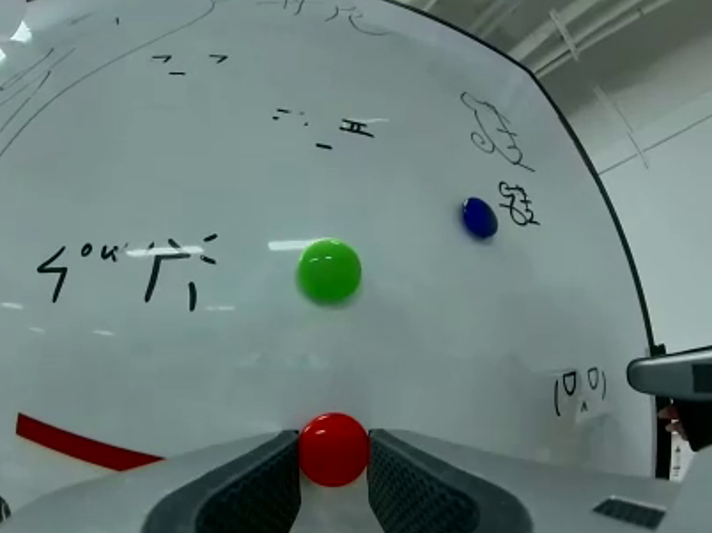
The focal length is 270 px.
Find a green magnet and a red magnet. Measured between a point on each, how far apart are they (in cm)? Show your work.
Green magnet: at (330, 270), depth: about 11.9 cm
Red magnet: at (333, 445), depth: about 11.0 cm
Gap in the image plane: about 7.8 cm
Depth gap = 11.9 - 11.0 = 0.9 cm
Total distance = sqrt(gap in the image plane^2 + depth gap^2) = sqrt(7.8^2 + 0.9^2) = 7.9 cm
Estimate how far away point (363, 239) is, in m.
0.138
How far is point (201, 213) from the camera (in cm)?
11.9
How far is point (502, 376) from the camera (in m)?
0.139
